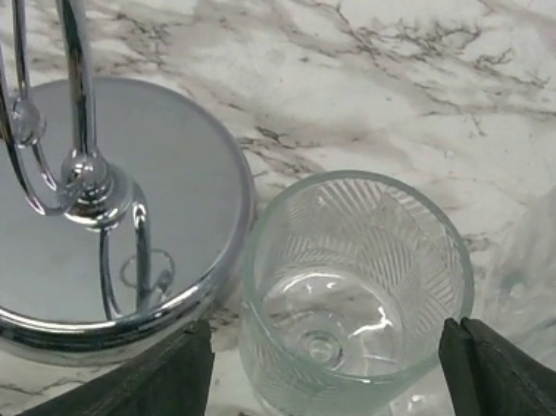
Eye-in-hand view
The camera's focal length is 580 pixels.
Tell me: point column 175, row 143 or point column 0, row 379, which is nearer the camera? point column 0, row 379
Pick the nearer of point column 442, row 378 and point column 527, row 407. point column 527, row 407
What's the camera's distance to point column 246, row 385? Measure in centimeters. ~25.6cm
